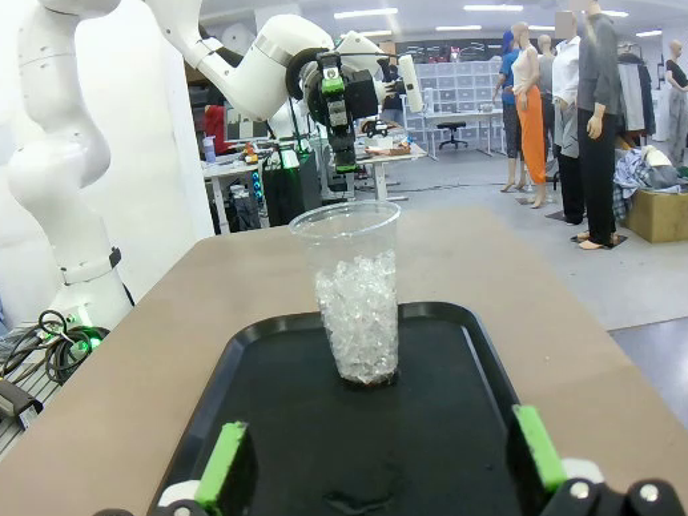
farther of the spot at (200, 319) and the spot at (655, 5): the spot at (655, 5)
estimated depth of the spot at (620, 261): 2.7 metres
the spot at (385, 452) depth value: 0.3 metres
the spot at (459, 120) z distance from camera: 5.5 metres
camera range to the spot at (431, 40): 5.2 metres
